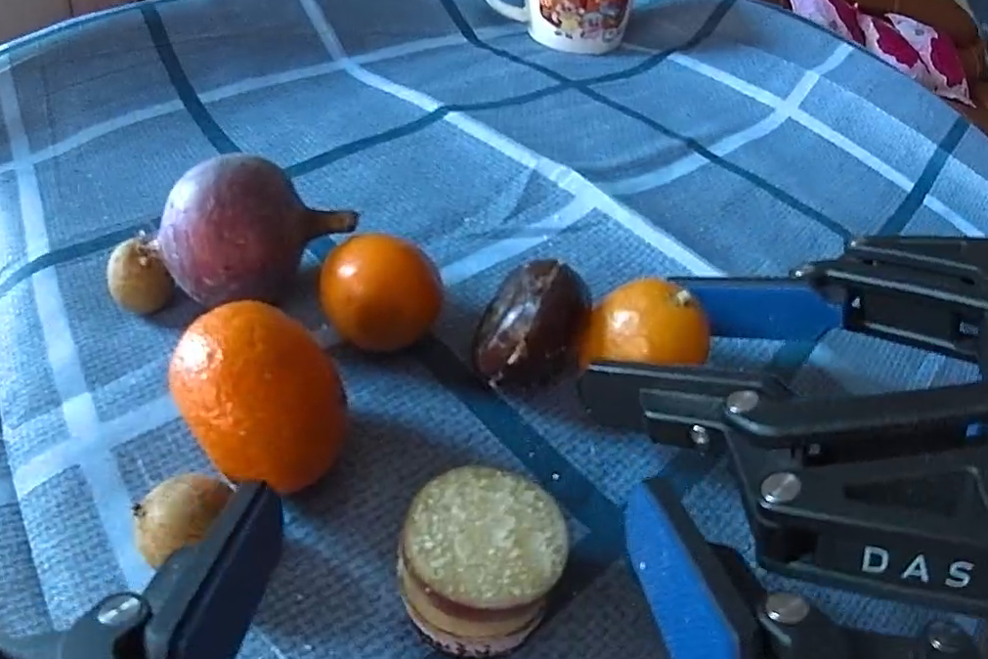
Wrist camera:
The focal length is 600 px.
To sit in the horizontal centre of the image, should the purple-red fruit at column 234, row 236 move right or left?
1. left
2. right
2.

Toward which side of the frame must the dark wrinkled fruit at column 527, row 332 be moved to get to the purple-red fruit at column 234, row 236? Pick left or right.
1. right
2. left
2.

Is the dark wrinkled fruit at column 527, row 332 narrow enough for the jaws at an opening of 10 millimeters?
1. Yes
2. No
2.

